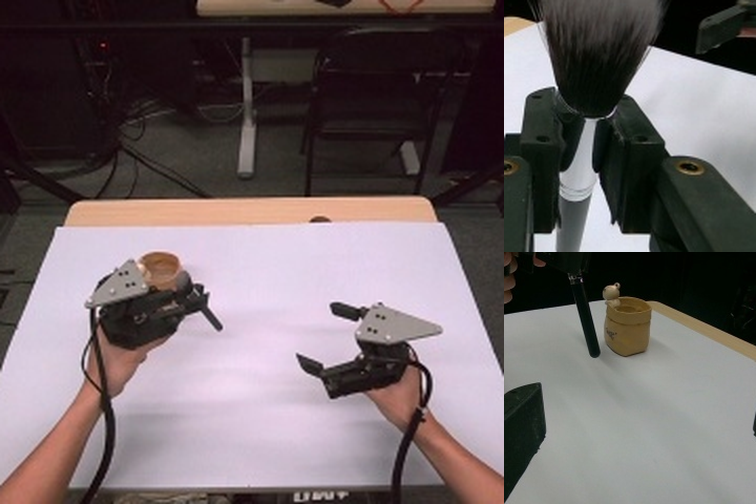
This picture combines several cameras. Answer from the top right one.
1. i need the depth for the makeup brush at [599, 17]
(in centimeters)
approximately 7.2 cm
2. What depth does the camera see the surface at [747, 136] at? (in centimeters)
approximately 42.0 cm
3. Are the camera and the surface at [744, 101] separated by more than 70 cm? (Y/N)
N
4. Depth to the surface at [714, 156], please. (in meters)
approximately 0.377 m
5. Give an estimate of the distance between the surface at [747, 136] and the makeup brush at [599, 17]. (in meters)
approximately 0.375 m
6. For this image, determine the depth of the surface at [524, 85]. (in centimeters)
approximately 41.3 cm
